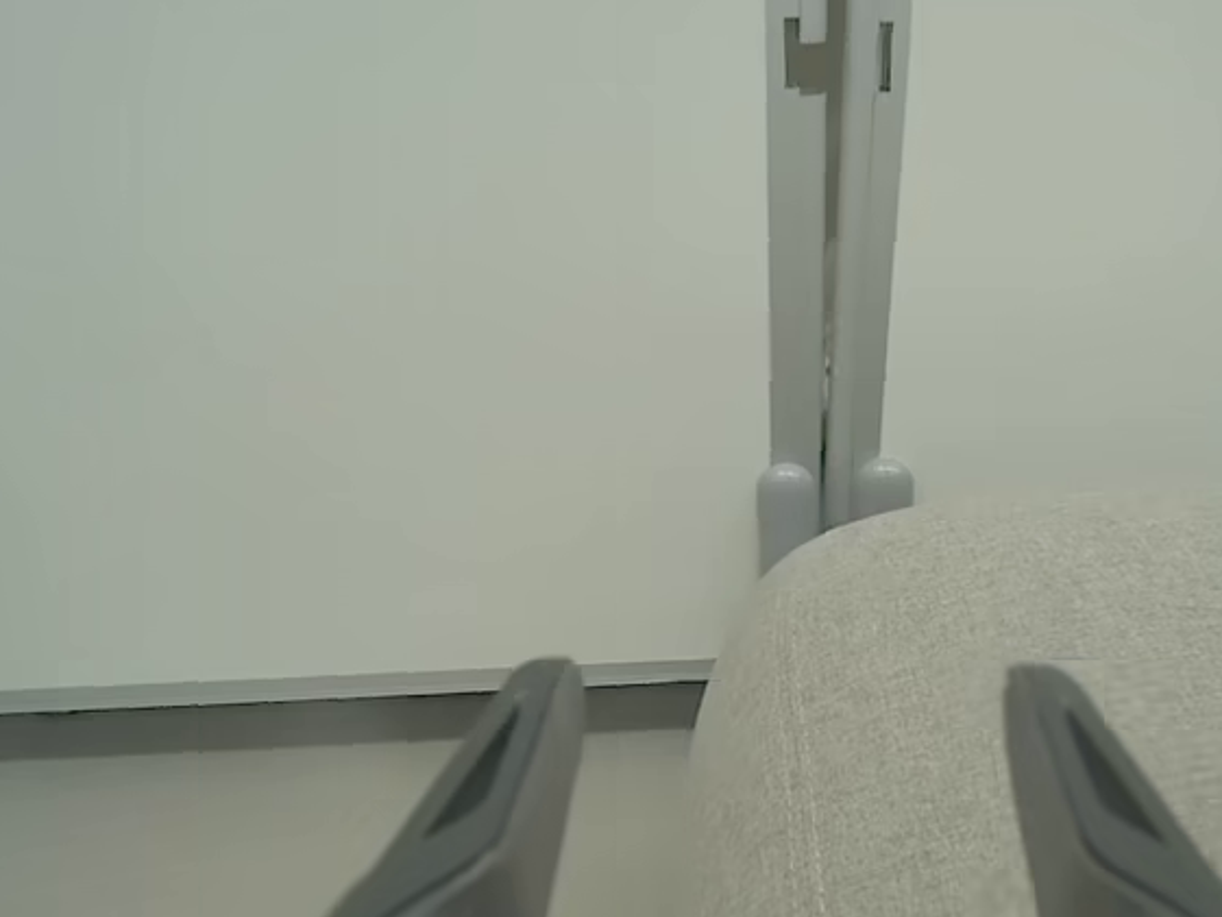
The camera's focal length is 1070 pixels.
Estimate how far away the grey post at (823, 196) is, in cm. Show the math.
Actual size ~ 7.7 cm
Edge pixels: (768, 196), (899, 197)
Size in pixels = sqrt((899 - 768)**2 + (197 - 196)**2) = 131 px
Distance from the camera = focal length * actual size / size in pixels = 1070 * 7.7 / 131 = 62.9 cm
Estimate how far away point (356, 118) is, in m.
0.59
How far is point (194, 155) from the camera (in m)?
0.59
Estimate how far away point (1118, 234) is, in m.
0.64
